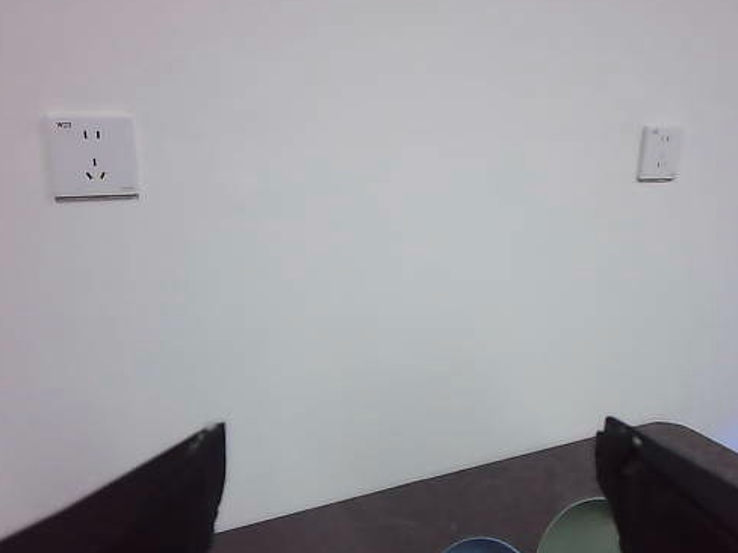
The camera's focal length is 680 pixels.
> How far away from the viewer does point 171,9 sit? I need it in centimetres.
79.2 cm
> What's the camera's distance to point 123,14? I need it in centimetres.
77.3 cm
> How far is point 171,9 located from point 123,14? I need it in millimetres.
51 mm
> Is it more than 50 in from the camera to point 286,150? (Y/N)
N
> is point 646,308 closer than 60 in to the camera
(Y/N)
Y
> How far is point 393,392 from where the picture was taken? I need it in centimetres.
102.9 cm
